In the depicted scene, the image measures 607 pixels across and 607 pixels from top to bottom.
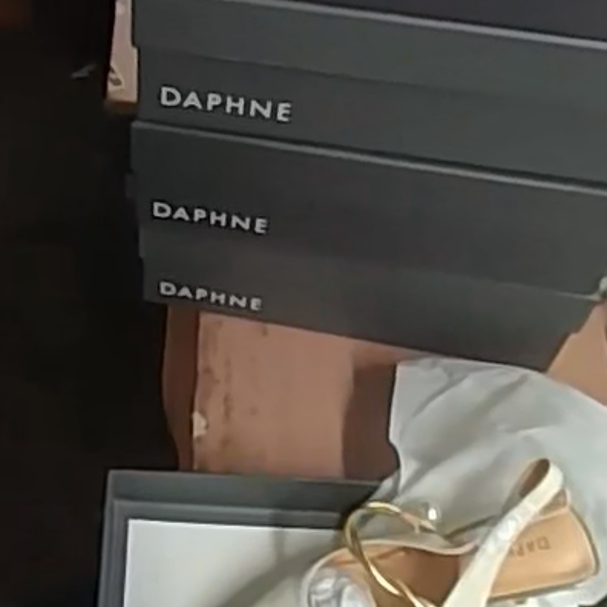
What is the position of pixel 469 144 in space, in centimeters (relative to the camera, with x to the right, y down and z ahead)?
(9.0, -8.8, 55.0)

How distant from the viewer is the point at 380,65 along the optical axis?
20.08 inches

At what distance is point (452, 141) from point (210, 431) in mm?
249

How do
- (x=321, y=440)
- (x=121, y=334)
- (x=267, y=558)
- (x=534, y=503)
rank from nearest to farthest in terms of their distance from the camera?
(x=534, y=503) < (x=267, y=558) < (x=321, y=440) < (x=121, y=334)

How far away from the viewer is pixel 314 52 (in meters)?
0.504

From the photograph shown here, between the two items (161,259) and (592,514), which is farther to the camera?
(161,259)

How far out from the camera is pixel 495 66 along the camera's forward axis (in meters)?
0.506

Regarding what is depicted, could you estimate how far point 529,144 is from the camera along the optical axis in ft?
1.793

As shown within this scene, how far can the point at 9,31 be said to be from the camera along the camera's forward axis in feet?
5.572

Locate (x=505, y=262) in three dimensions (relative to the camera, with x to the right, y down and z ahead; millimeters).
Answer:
(122, -26, 623)

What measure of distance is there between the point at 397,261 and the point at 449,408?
0.097 metres

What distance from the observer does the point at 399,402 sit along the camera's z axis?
63.4cm

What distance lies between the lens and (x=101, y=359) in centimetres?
140.3

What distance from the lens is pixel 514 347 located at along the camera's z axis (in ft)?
2.263

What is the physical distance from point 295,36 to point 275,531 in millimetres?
303

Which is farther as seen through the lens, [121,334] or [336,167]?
[121,334]

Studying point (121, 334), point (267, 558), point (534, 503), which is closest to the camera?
point (534, 503)

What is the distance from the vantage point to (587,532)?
1.872 feet

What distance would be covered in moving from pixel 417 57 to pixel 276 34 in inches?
2.87

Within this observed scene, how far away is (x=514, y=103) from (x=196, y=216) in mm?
205

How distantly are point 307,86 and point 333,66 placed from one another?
0.065 ft

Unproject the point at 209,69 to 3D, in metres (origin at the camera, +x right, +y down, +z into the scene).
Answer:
(-0.051, -0.126, 0.516)

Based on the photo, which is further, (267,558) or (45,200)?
(45,200)
